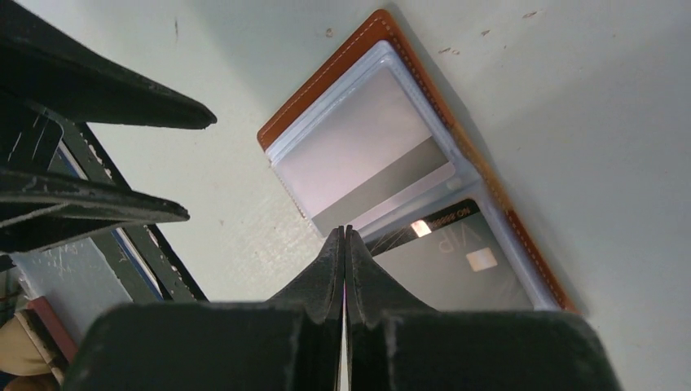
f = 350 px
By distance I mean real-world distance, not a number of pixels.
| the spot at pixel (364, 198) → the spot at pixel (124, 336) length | 14.6 cm. |
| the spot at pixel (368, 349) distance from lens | 4.6 cm. |
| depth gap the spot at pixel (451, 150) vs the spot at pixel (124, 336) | 11.4 cm. |
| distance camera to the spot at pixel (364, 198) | 17.4 cm. |
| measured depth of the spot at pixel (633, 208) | 12.6 cm. |
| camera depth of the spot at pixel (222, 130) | 22.9 cm. |
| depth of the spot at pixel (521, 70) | 13.0 cm. |
